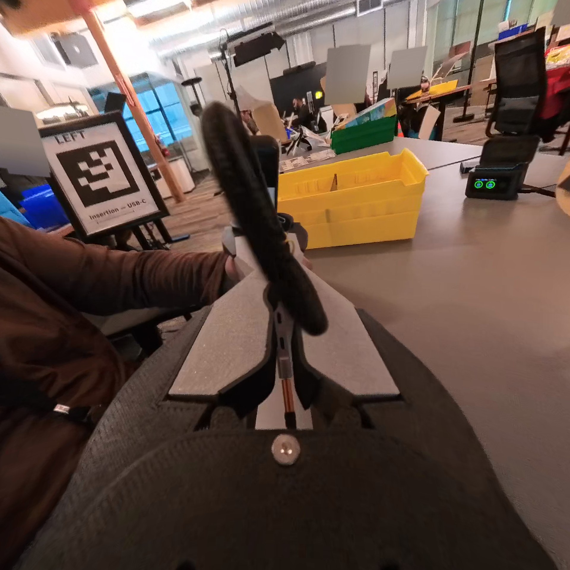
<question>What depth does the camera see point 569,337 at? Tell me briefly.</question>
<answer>Depth: 209 millimetres.</answer>
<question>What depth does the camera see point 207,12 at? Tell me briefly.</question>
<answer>Depth: 4467 millimetres.</answer>
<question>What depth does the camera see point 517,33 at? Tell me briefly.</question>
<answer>Depth: 3783 millimetres.</answer>
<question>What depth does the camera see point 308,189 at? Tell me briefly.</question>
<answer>Depth: 570 millimetres.</answer>
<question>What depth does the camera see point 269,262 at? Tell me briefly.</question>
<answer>Depth: 76 millimetres.</answer>
